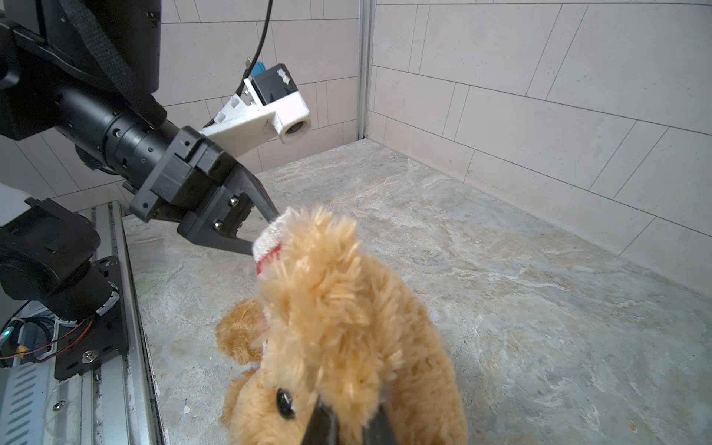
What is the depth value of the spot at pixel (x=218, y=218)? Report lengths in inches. 8
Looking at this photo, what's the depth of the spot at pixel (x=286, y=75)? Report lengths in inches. 8
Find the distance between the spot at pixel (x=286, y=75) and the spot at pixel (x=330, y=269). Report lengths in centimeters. 18
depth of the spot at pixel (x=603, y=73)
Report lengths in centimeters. 42
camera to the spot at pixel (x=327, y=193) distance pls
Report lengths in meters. 0.61
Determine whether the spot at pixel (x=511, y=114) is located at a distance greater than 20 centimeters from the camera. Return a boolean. true
